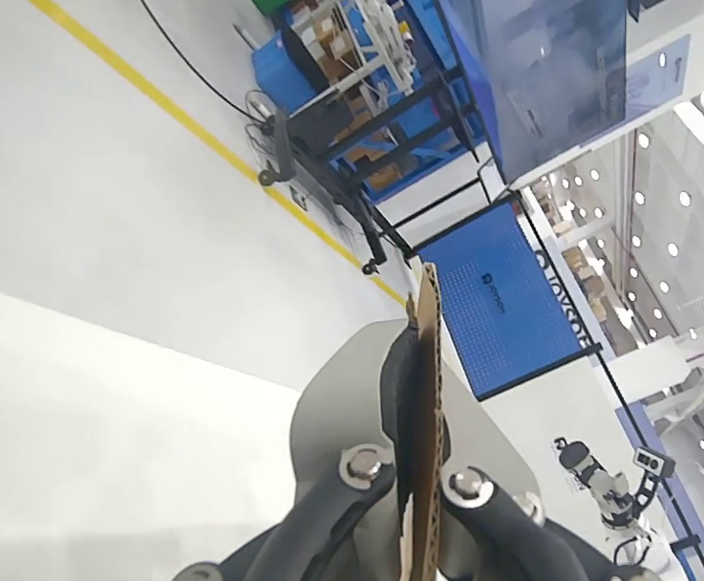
Input: So is point 10,282 further from the camera than 4.9 feet, would you say?
Output: no
Input: Point 693,316 and point 51,498: which of them is farther from the lens?
Output: point 693,316
Input: How far away does point 351,18 sit from the point where this was shot?
Output: approximately 9.7 feet
Input: Is it more than 20 feet from the camera to point 400,215?
Output: no
Input: Depth reading at point 383,198?
Output: approximately 11.9 feet
